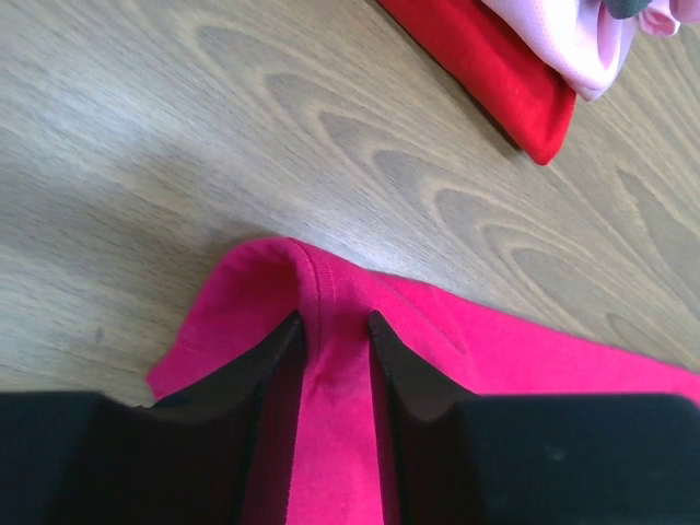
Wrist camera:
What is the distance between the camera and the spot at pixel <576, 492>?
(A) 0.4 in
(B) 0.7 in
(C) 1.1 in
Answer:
C
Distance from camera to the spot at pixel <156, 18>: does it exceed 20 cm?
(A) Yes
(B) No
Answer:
B
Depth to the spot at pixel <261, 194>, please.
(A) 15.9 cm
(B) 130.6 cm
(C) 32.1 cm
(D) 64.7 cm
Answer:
A
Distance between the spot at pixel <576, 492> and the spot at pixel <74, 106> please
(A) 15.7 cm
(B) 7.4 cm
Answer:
A
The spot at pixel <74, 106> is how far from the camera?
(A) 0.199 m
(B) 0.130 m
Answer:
B
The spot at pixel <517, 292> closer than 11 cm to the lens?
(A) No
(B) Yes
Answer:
A
